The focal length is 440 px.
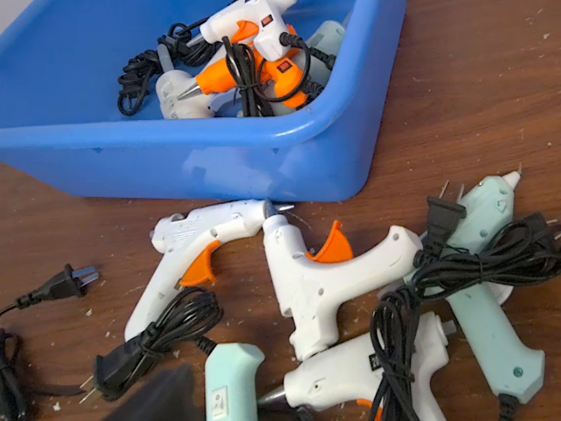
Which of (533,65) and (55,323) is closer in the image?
(533,65)

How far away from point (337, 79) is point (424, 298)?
5.29 inches

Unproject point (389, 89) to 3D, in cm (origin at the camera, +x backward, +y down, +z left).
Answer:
(-40.8, -11.1, -10.9)

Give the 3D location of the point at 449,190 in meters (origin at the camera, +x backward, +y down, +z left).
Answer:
(-0.330, -0.014, -0.136)

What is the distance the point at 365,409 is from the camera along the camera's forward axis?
0.942 ft

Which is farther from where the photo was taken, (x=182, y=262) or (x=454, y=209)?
(x=182, y=262)

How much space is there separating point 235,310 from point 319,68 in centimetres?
21.8

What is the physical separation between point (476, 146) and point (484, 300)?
134 mm

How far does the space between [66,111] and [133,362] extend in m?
0.299

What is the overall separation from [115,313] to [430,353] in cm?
28.6

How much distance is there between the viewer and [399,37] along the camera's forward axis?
0.440 m

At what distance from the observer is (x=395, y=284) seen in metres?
0.295

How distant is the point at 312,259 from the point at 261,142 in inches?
4.08

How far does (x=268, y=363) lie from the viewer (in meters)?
0.337

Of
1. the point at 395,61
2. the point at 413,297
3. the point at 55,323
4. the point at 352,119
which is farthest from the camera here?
the point at 55,323

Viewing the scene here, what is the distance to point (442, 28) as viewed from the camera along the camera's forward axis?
1.371ft

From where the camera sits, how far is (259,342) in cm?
34.9

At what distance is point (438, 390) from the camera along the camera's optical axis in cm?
27.1

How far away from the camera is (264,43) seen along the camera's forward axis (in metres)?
0.379

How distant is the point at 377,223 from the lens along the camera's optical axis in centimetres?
34.6

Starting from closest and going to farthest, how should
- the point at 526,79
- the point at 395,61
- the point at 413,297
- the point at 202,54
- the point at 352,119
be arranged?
1. the point at 413,297
2. the point at 352,119
3. the point at 526,79
4. the point at 395,61
5. the point at 202,54

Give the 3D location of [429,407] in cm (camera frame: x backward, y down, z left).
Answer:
(-24.7, 10.2, -8.5)

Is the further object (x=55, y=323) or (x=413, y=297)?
(x=55, y=323)
